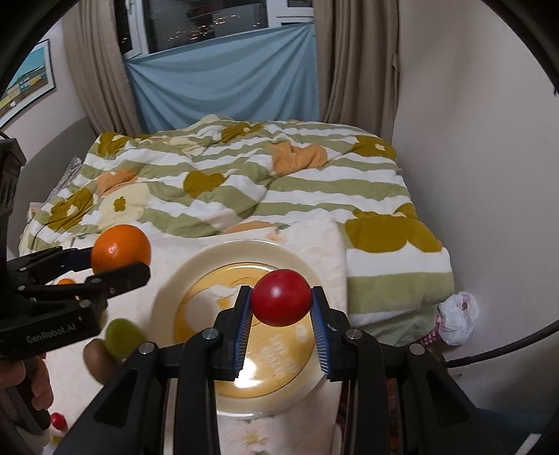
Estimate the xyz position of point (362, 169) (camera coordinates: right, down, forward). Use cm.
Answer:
(29.3, -24.6, 69.6)

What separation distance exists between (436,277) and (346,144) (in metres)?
0.666

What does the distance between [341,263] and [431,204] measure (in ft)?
2.334

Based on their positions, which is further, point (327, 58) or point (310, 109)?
point (310, 109)

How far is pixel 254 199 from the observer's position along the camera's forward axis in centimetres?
62.9

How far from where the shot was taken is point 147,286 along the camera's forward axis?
260 mm

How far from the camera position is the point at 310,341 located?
0.202 m

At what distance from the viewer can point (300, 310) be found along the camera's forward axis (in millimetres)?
106

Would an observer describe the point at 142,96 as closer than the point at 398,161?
No

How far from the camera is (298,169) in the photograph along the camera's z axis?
0.740 m

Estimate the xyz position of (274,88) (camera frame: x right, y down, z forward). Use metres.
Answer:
(-0.039, -0.959, 1.116)

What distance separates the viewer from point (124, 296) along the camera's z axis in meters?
0.249

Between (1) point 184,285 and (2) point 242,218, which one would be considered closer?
(1) point 184,285

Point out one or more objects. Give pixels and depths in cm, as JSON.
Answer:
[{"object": "plate", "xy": [164, 294], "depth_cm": 21.9}, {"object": "small red fruit", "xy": [281, 296], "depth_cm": 10.4}]

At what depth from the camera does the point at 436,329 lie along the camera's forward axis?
1.536 feet

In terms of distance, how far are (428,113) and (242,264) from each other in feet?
2.983

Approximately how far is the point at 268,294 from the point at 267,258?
0.154 meters

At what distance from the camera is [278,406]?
0.139 meters
